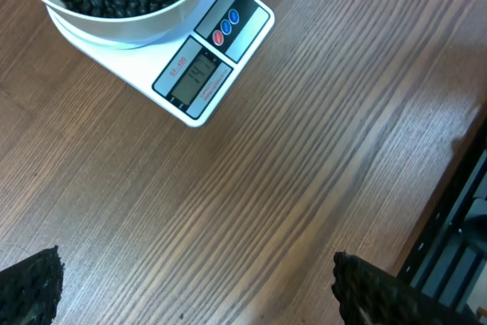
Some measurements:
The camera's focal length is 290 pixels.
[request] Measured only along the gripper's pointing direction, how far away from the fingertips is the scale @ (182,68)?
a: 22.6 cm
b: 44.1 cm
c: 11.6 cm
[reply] a: 22.6 cm
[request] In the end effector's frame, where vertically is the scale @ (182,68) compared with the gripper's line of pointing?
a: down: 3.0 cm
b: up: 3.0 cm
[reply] b: up: 3.0 cm
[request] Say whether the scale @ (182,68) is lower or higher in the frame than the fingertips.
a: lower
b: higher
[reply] b: higher
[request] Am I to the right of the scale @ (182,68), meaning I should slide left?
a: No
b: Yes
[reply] b: Yes
